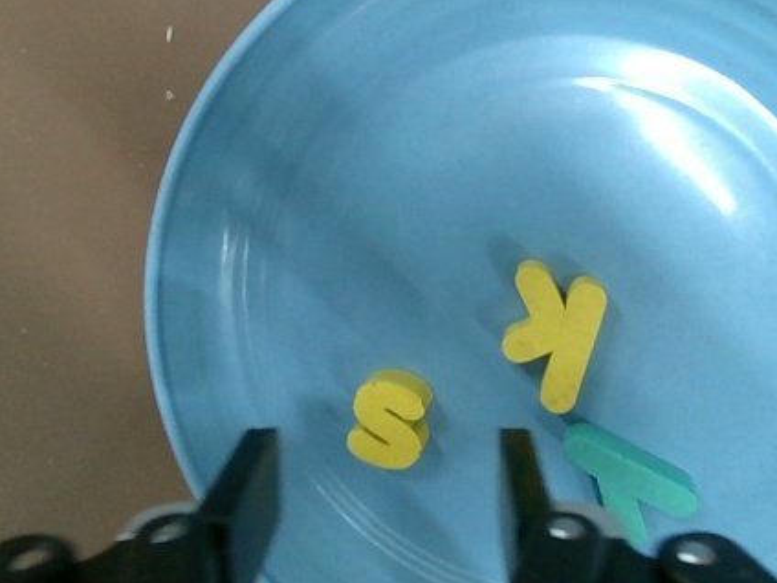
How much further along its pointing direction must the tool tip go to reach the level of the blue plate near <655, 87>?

0.006 meters

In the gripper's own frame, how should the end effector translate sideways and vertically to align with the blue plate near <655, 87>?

0.062 meters to the right, then 0.087 meters up

